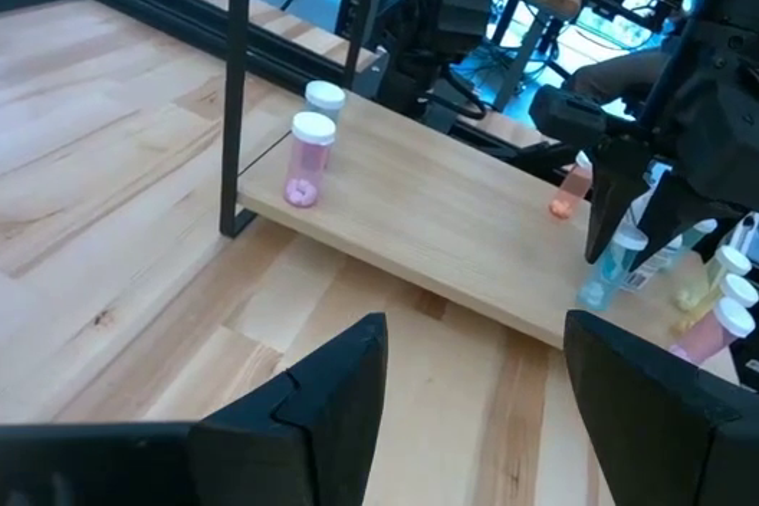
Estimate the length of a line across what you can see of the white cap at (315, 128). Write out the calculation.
Real size ≈ 2.6 cm
Endpoints: (292, 128), (335, 128)
Size in the image = 335 − 292 = 43 px
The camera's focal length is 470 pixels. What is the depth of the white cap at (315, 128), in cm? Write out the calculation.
Distance from the camera = focal length × real size / size in the image = 470 × 2.6 / 43 = 28.4 cm
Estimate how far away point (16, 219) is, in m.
0.29
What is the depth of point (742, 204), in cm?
22.7
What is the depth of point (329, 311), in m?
0.33
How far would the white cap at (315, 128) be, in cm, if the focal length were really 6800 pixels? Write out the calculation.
Distance from the camera = focal length × real size / size in the image = 6800 × 2.6 / 43 = 411.2 cm
